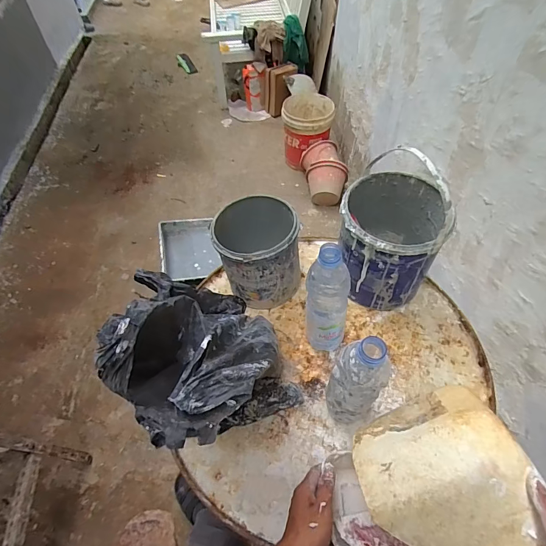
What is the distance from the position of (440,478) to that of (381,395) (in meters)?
0.312

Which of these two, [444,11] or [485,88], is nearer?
[485,88]

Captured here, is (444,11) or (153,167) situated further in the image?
(153,167)

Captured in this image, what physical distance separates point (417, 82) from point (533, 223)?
0.825 m

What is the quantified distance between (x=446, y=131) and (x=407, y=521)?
1269 millimetres

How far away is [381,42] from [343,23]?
0.865 meters

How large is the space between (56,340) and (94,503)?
2.602 ft

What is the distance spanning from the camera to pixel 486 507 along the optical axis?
0.288 meters

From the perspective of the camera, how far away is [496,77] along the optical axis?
0.964 metres

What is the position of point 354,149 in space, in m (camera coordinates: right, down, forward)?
(0.511, -0.770, 2.252)

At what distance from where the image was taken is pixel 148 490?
1.353 meters

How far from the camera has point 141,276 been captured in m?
0.697

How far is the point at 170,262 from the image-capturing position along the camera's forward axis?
4.587ft

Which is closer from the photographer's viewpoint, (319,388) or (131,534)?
(319,388)

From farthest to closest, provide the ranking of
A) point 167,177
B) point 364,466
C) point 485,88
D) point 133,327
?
point 167,177 → point 485,88 → point 133,327 → point 364,466

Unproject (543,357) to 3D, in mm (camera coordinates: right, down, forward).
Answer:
(655, 204, 874)

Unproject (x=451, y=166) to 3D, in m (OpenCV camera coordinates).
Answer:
(0.597, -0.358, 1.209)

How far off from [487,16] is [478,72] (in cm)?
13.3

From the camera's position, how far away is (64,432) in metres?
1.493

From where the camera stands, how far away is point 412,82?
1442mm

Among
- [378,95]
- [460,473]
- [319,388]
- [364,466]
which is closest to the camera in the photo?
[460,473]

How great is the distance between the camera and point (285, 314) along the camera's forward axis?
0.711 m

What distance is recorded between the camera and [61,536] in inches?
50.15
